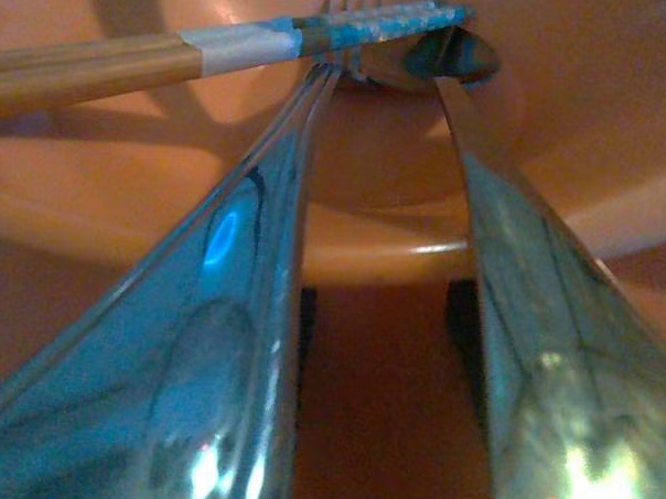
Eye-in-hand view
Q1. I want the one farther from the camera, the metal fork located at (260, 258) or the surface at (127, 58).
A: the surface at (127, 58)
B: the metal fork located at (260, 258)
A1. A

Q2. What's the length of the vector from the metal fork located at (260, 258) to the surface at (75, 96)?
A: 0.028 m
B: 0.127 m
C: 0.013 m
D: 0.059 m
A2. D

Q3. In this picture, how far from the camera is the surface at (165, 466)?
A: 0.095 m
B: 0.047 m
C: 0.194 m
A3. B

Q4. How far from the camera would you say the surface at (75, 96) is?
A: 0.131 m
B: 0.087 m
A4. B

Q5. quick q: the surface at (128, 69) farther from cam than the surface at (558, 325)?
A: No
B: Yes
A5. B

Q6. Is the surface at (314, 38) nearer the camera than the surface at (19, 484), or is it the reverse?
A: the surface at (314, 38)
B: the surface at (19, 484)
A6. B

Q7. In the actual world, the surface at (165, 466) is how far from the surface at (19, 484)?
A7. 0.016 m.

